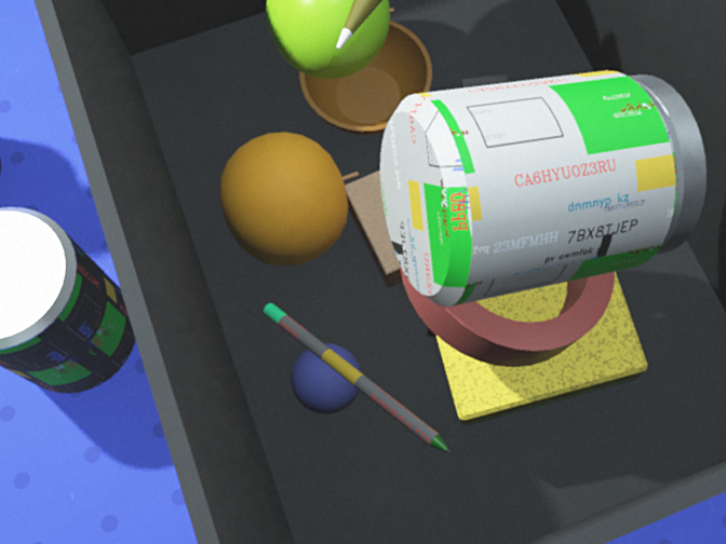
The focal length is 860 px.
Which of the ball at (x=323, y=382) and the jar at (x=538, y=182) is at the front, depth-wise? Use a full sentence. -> In this photo, of the ball at (x=323, y=382) and the jar at (x=538, y=182), the one closer to the camera is the jar.
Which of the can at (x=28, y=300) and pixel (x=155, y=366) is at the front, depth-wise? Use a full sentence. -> In this photo, of the can at (x=28, y=300) and pixel (x=155, y=366), the one closer to the camera is pixel (x=155, y=366).
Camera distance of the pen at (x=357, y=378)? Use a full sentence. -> Relative to the camera, the pen at (x=357, y=378) sits at a depth of 455mm.
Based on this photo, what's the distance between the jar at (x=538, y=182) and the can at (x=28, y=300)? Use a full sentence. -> Between the jar at (x=538, y=182) and the can at (x=28, y=300), the distance is 252mm.
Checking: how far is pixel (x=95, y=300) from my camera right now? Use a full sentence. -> The estimated depth of pixel (x=95, y=300) from the camera is 456mm.
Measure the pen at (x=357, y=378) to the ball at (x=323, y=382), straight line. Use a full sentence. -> The ball at (x=323, y=382) lies at a distance from the pen at (x=357, y=378) of about 24mm.
